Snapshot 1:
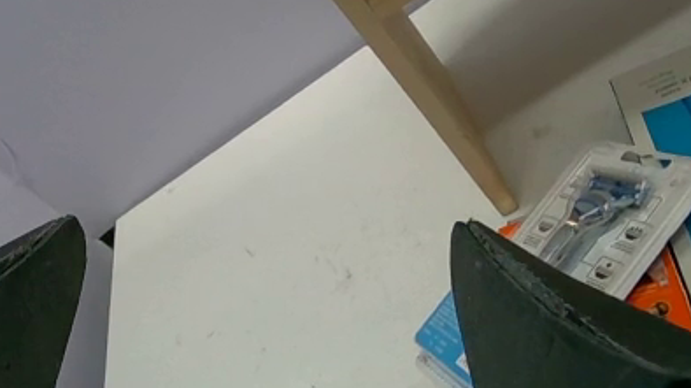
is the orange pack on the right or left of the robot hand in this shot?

right

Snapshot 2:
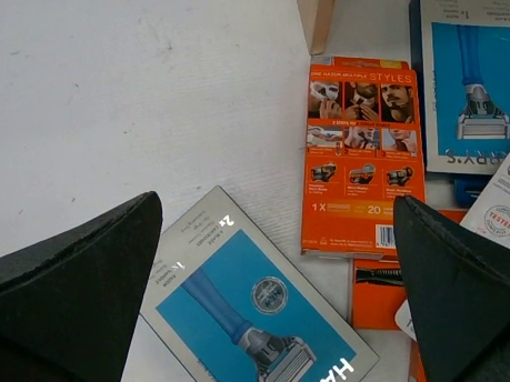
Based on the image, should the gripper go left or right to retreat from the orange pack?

left

